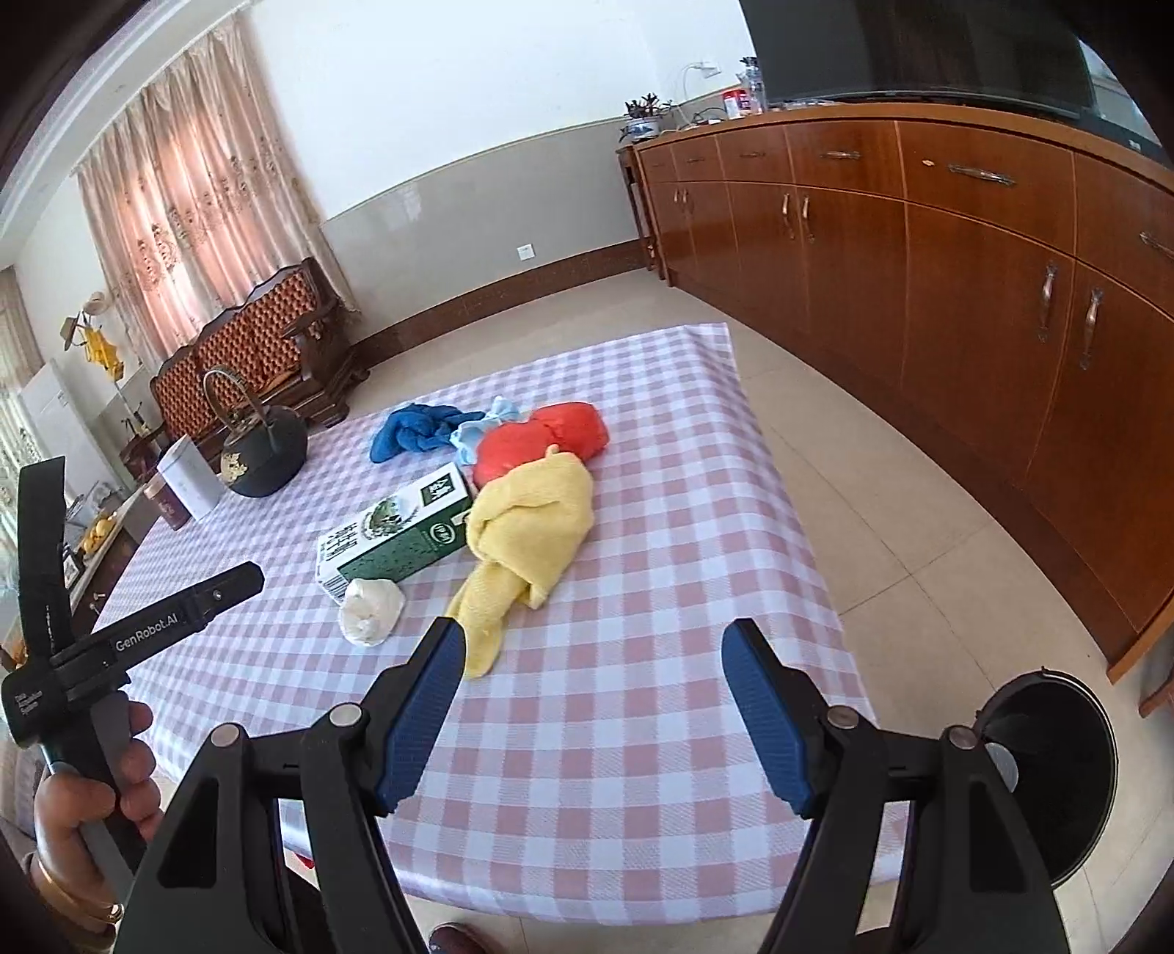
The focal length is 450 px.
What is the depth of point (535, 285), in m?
2.416
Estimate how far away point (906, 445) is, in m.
0.865
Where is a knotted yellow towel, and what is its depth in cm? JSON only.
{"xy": [527, 525], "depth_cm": 24.3}
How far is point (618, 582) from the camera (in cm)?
25.1
